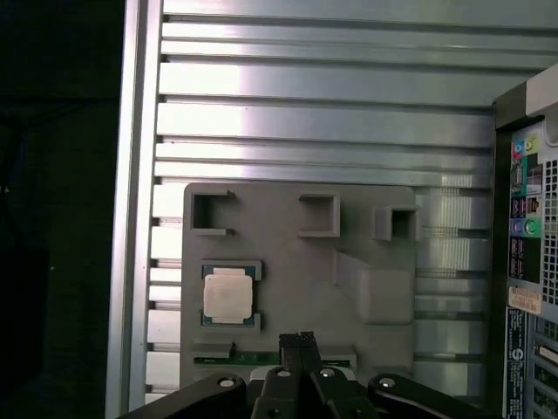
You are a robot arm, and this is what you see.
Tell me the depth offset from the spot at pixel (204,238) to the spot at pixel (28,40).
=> 86 centimetres
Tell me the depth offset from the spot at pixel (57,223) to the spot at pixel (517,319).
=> -87 centimetres
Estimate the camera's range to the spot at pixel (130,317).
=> 33 centimetres
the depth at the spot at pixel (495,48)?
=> 33 centimetres
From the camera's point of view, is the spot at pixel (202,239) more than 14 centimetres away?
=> yes
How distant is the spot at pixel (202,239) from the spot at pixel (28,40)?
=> 132 centimetres
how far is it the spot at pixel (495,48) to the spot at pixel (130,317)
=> 44 centimetres
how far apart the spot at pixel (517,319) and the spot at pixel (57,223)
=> 130 centimetres
